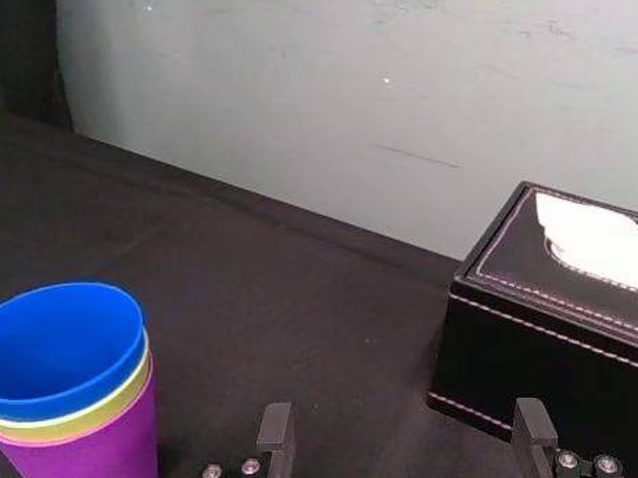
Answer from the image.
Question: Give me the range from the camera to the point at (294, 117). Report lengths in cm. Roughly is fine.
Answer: about 77 cm

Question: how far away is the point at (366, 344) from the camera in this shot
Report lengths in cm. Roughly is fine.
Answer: about 35 cm

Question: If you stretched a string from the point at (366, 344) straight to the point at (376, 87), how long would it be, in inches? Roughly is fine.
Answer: about 16 in

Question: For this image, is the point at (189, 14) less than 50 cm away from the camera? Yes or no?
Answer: no

